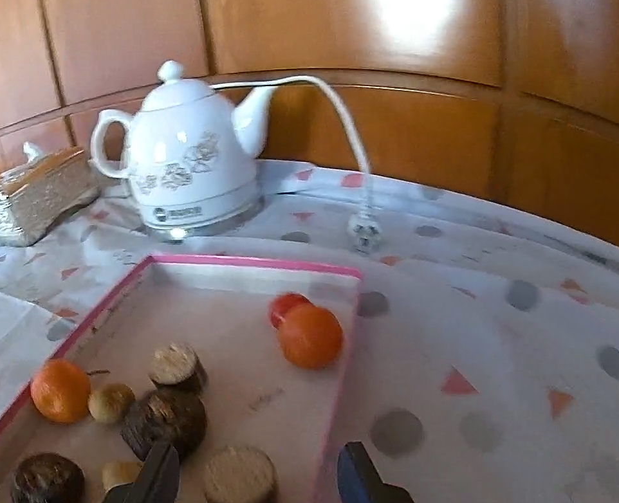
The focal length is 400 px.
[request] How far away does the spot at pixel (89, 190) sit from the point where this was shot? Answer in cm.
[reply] 57.3 cm
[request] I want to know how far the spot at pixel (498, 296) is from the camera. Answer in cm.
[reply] 30.4 cm
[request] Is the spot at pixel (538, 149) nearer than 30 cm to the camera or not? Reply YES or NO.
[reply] NO
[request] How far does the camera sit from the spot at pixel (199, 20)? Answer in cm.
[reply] 48.1 cm
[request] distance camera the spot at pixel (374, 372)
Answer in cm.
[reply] 24.2 cm
